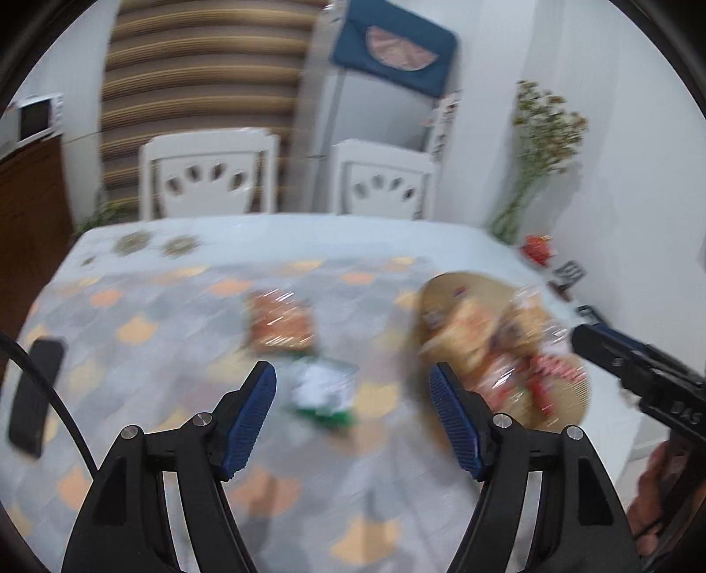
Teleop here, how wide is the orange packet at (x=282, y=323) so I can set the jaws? Something like 7.2 cm.
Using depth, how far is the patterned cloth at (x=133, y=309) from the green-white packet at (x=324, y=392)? It comes to 27.1 cm.
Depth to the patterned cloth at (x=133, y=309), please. The camera is 27.1 cm from the patterned cloth at (x=133, y=309).
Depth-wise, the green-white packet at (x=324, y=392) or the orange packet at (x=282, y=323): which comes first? The green-white packet.
